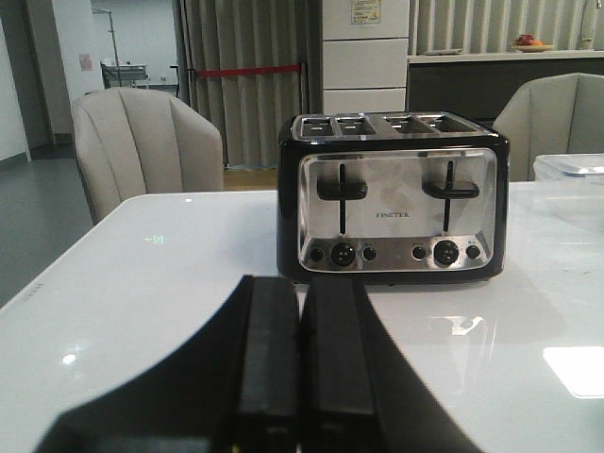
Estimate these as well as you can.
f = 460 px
need distance the surface at (396, 390) to the surface at (375, 250)
(in mm) Format: JSON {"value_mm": 449}
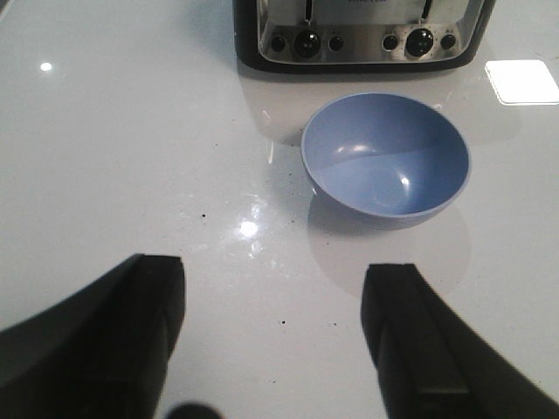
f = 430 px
need distance the surface at (141, 143) to the surface at (418, 235)
(in mm) Format: JSON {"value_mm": 276}
